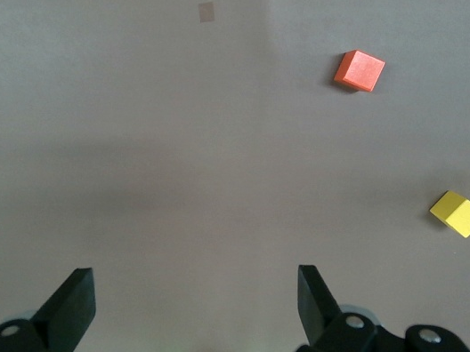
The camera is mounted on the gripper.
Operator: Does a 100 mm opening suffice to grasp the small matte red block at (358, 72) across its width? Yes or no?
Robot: yes
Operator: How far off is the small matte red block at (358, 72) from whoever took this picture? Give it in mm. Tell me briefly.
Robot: Looks like 520 mm.
